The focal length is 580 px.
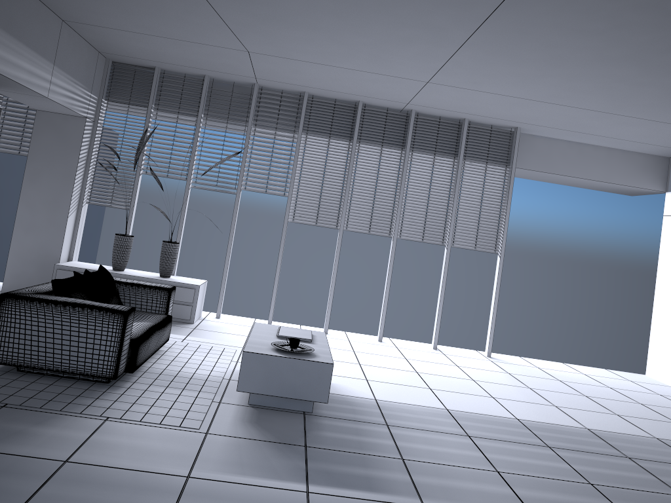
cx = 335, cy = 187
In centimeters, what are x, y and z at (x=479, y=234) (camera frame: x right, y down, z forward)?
(193, 63, 771)

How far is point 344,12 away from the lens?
15.2 feet

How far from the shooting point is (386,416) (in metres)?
4.34

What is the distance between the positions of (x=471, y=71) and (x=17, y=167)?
13.0 m

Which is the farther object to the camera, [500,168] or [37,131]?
[500,168]

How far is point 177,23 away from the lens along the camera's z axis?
5.54 metres

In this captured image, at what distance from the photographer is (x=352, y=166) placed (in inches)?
297

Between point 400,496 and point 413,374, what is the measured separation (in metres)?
2.89

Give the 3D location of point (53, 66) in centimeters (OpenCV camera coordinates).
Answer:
(-292, -125, 598)

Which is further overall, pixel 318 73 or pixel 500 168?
pixel 500 168

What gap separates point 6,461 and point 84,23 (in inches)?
181

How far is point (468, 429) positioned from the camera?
4.35 meters

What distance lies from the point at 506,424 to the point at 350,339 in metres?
2.88

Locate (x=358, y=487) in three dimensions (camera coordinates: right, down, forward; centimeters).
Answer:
(12, 159, 306)

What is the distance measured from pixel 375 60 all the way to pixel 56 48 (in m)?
3.31

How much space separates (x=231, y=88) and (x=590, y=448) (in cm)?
583

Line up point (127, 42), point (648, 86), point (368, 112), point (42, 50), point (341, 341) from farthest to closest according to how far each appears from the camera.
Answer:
point (368, 112), point (341, 341), point (127, 42), point (42, 50), point (648, 86)

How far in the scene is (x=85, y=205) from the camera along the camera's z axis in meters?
7.37

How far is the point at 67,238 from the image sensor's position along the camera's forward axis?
7.09m

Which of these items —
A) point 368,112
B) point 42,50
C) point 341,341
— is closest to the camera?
point 42,50

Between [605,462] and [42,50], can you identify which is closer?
[605,462]

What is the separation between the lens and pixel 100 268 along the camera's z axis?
530cm

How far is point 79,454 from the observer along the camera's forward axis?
295 centimetres
